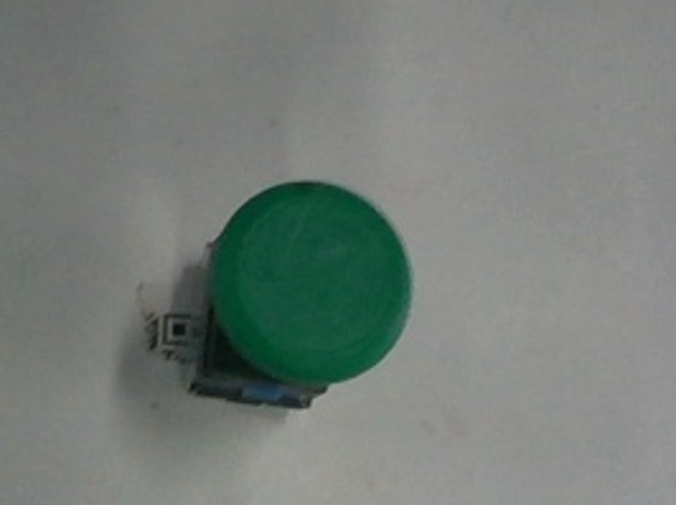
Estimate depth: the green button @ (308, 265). The depth is 0.185 metres.
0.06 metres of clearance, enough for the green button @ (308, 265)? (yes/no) Yes
